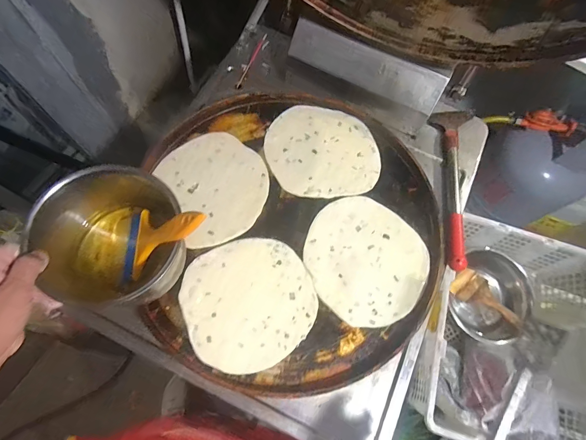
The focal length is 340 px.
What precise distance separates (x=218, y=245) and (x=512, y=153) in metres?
0.870

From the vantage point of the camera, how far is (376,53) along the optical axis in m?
0.660

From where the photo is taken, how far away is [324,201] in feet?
2.152

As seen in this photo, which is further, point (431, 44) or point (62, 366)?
point (62, 366)

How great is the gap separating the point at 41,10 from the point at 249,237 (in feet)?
2.442

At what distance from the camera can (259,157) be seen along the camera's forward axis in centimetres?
67.2

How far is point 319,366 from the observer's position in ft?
1.806

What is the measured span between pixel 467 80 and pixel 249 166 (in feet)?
1.504

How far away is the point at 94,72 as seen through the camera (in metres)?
0.985

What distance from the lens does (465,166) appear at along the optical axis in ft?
2.366

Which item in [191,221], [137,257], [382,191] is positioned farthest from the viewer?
[382,191]

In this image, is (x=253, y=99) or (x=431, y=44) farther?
(x=253, y=99)

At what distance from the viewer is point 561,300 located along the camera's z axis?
78.4 cm

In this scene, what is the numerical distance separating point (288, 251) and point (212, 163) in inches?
8.94

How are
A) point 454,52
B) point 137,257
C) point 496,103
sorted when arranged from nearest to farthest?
point 137,257 < point 454,52 < point 496,103

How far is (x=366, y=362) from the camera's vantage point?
556 mm

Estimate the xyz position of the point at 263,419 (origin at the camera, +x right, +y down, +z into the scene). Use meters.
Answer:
(-0.047, 0.317, 0.541)

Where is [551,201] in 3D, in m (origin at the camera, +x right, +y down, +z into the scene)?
(0.705, -0.050, 0.927)

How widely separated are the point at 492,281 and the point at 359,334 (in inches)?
18.69

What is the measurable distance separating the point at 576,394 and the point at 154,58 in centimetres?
141.6

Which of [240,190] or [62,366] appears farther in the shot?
[62,366]

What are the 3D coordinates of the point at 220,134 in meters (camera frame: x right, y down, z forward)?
(-0.146, -0.171, 0.681)

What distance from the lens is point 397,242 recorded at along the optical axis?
626 millimetres
